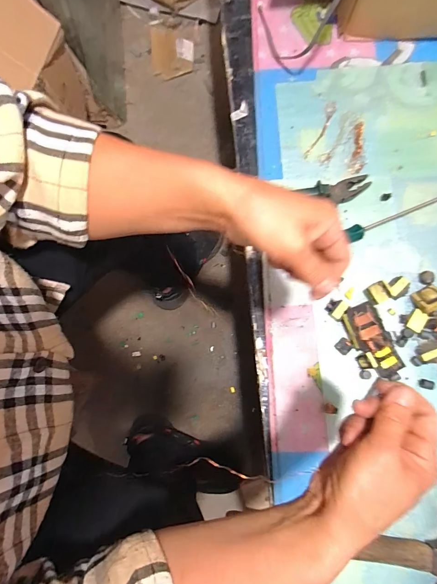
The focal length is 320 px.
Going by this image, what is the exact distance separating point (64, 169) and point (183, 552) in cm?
30.7

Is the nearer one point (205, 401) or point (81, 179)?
point (81, 179)

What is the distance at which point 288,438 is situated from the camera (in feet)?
1.393

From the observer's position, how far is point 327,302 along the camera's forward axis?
463 millimetres

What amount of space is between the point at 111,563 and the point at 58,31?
785 millimetres

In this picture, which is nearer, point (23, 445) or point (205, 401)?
point (23, 445)

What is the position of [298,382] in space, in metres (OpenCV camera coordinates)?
(0.117, 0.132, 0.443)

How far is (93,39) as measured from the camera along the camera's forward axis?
0.842 metres

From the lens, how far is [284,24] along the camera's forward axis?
0.572 m

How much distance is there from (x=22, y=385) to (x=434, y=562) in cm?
50.7

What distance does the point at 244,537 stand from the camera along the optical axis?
0.750 feet

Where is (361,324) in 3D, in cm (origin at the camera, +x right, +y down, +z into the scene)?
(20.3, 4.7, 43.2)

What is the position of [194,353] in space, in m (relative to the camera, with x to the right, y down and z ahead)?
(-0.054, 0.148, 0.747)

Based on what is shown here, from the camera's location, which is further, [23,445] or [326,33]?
[326,33]

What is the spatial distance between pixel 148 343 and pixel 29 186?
54.2cm

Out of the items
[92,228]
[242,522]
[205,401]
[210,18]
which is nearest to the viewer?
[242,522]

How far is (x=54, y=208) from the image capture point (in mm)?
265

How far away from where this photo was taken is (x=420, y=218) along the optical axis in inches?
18.96

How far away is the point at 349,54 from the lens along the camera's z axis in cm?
55.3

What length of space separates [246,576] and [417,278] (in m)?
0.435

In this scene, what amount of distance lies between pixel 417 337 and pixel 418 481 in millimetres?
283

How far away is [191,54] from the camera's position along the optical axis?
92.3cm

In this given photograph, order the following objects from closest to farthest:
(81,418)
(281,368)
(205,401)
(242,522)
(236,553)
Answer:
(236,553), (242,522), (281,368), (81,418), (205,401)
